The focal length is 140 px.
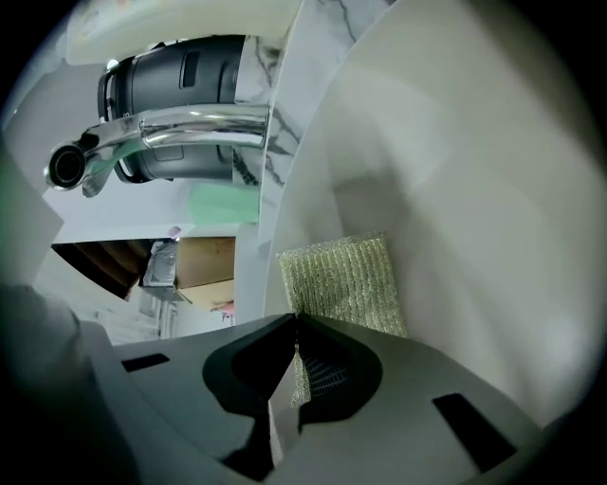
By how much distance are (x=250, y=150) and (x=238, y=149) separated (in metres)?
0.017

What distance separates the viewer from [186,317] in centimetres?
214.5

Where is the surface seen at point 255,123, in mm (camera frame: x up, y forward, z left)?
(116, 112, 44)

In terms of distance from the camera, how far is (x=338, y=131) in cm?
9.1

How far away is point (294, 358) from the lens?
0.103 meters

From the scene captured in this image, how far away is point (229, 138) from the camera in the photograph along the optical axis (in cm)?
11.9

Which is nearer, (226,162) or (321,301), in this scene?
(321,301)

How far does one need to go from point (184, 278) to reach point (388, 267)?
28.66 inches

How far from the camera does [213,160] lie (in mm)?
443

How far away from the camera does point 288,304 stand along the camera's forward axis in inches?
4.51

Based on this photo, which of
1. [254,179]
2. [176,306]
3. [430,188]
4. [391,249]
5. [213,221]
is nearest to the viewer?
[430,188]

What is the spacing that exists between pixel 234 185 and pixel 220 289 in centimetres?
62.0

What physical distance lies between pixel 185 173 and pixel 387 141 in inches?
27.41

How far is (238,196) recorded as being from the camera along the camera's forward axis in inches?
7.04

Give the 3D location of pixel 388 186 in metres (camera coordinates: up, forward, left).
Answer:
(0.047, 0.103, -0.072)

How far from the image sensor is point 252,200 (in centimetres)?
18.5

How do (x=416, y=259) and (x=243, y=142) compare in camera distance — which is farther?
(x=243, y=142)
